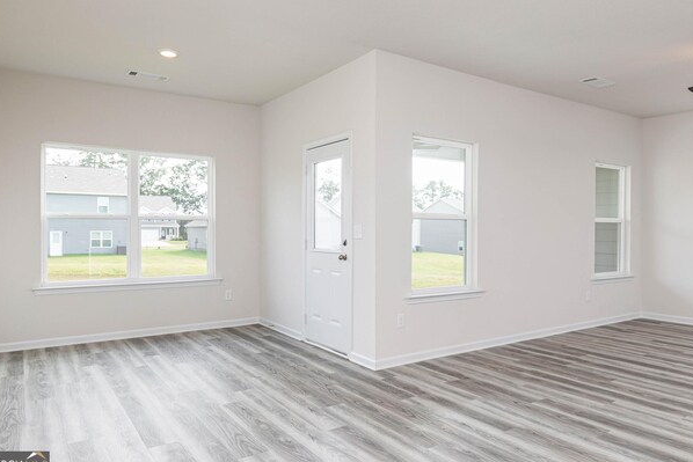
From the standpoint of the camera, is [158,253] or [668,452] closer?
[668,452]

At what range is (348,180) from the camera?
4.48m

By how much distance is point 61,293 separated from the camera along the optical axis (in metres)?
4.93

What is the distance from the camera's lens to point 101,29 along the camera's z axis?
3.71 m

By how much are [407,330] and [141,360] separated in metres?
2.40

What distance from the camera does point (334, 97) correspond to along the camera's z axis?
4.66 m

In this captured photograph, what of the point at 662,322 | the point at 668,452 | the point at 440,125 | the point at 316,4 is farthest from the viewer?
the point at 662,322

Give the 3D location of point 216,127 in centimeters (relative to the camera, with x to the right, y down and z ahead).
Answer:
(-156, -123, 580)

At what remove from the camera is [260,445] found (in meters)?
2.69

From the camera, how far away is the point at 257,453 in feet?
8.52

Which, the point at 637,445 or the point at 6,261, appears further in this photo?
the point at 6,261

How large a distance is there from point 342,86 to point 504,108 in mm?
1769

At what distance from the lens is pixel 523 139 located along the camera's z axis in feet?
17.2

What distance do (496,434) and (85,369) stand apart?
3302mm

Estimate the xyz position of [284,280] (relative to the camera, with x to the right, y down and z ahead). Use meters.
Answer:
(-0.71, 0.57, 5.59)

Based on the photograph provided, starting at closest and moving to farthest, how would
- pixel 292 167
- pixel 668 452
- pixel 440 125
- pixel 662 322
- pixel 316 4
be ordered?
pixel 668 452 → pixel 316 4 → pixel 440 125 → pixel 292 167 → pixel 662 322

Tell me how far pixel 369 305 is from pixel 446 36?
2283 millimetres

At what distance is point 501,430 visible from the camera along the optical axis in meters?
2.90

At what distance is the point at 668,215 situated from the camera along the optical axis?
21.4 ft

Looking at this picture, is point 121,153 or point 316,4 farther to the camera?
point 121,153

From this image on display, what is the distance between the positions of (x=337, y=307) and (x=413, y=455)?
84.3 inches

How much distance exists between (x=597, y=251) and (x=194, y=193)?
5074 millimetres

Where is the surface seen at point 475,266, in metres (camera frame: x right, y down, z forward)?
(1.29, 0.36, 4.84)
